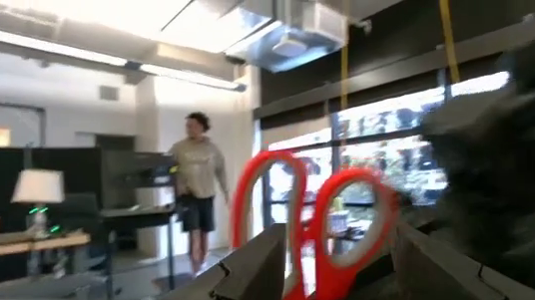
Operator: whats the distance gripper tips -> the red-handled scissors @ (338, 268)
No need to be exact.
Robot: 2 inches
